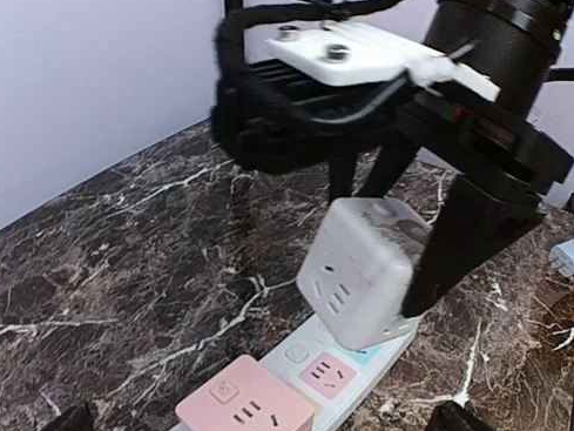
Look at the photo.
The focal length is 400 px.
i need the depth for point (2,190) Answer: 489 mm
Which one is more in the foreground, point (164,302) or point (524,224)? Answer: point (524,224)
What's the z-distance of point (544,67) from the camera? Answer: 131 mm
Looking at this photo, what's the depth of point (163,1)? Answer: 636 mm
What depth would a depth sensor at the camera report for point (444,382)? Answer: 315 mm
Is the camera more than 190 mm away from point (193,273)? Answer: yes
